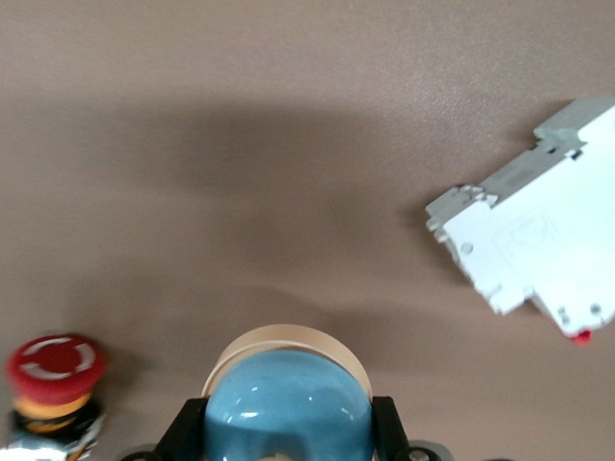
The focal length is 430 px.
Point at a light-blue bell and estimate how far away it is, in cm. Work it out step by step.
Position in the image: (288, 437)
Edge pixels: (204, 423), (370, 420)
Span in pixels = √((370 − 204)² + (423 − 420)²) = 166 px
True span ≈ 5.4 cm
Depth = focal length × true span / span in pixels = 430 × 5.4 / 166 = 14.0 cm
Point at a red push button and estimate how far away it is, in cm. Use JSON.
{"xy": [56, 369], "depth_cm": 19.0}
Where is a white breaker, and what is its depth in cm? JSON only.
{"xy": [558, 231], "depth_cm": 14.9}
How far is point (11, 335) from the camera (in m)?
0.214
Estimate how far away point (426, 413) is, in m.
0.215
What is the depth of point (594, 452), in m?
0.217
